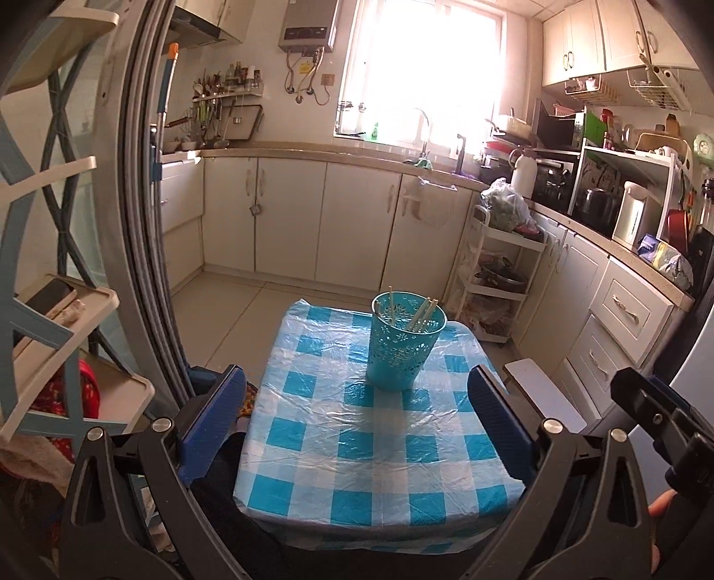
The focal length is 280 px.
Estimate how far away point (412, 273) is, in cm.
148.4
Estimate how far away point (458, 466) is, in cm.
36.0
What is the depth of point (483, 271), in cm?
122.2
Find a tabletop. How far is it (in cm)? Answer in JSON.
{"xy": [379, 451], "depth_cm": 38.4}
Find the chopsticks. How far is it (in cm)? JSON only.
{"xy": [422, 312], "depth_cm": 50.4}
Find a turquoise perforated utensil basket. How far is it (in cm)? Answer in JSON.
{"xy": [404, 344], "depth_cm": 43.5}
